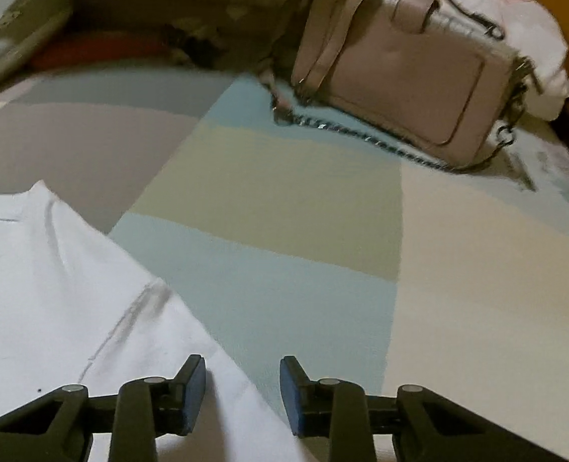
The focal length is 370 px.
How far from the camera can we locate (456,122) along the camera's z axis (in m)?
0.301

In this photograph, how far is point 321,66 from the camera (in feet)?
1.117

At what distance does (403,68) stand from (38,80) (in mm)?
405

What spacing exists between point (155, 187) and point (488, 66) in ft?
0.944

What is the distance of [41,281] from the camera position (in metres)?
0.168

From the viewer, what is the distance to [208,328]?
17.3cm

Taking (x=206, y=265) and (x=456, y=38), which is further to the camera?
(x=456, y=38)

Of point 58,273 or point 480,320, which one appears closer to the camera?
point 58,273

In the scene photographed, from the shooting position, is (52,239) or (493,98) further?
(493,98)

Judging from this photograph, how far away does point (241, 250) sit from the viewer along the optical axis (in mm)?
213

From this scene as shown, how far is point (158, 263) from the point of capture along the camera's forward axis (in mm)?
197

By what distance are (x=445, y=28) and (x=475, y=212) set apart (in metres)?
0.162

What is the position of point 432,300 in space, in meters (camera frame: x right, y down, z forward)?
(0.088, 0.039, 0.208)

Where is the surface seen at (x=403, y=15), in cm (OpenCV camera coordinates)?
(11.0, -19.5, 28.4)

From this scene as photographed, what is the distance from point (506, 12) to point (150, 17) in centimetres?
49.0

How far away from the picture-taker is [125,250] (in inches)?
7.86

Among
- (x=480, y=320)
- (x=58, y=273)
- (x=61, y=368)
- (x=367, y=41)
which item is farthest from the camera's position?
(x=367, y=41)

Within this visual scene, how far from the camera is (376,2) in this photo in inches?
11.52

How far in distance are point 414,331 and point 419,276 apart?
4.0 centimetres

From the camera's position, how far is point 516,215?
28.7 centimetres

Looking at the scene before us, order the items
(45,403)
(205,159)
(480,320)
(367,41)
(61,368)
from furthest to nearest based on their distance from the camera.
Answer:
(367,41)
(205,159)
(480,320)
(61,368)
(45,403)

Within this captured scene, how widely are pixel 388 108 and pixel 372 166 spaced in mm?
76

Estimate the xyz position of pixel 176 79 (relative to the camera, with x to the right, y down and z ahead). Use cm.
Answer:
(-10.8, -16.2, 36.2)
